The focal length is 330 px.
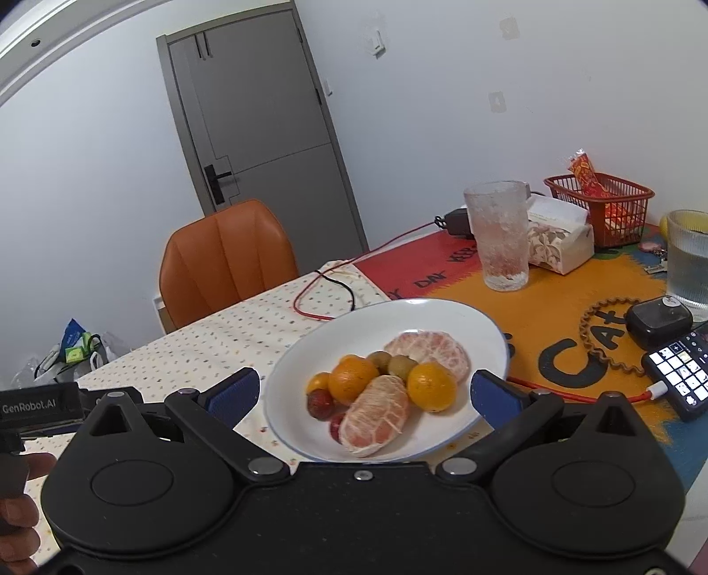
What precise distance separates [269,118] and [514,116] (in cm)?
152.3

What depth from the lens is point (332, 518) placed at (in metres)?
0.044

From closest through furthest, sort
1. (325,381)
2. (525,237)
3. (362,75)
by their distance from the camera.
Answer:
(325,381) < (525,237) < (362,75)

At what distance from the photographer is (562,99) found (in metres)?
0.515

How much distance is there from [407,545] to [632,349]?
0.311m

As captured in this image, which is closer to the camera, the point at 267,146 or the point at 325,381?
the point at 325,381

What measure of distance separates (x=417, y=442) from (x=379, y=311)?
16.6cm

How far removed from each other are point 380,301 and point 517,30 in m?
0.681

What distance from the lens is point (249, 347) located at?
43.1 centimetres

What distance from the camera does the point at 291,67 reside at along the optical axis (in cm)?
164.8

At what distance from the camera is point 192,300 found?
1005 millimetres

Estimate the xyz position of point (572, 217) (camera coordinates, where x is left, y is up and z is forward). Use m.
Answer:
(-0.286, 0.102, 0.382)

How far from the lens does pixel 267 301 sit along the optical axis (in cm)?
58.0

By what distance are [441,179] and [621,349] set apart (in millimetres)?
963

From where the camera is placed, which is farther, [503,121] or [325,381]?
[503,121]

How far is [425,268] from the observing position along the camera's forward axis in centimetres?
53.0

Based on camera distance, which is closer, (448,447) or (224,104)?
(448,447)

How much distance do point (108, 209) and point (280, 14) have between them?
1.615 m

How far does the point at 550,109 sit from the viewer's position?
1.829 feet

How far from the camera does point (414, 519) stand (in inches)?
1.71

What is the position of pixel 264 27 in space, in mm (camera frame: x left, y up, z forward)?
(620, 1640, 1486)

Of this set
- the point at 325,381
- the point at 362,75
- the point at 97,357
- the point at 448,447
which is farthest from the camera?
the point at 97,357

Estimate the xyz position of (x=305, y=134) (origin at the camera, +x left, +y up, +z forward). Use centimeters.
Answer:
(35.4, 95.4, 182.1)
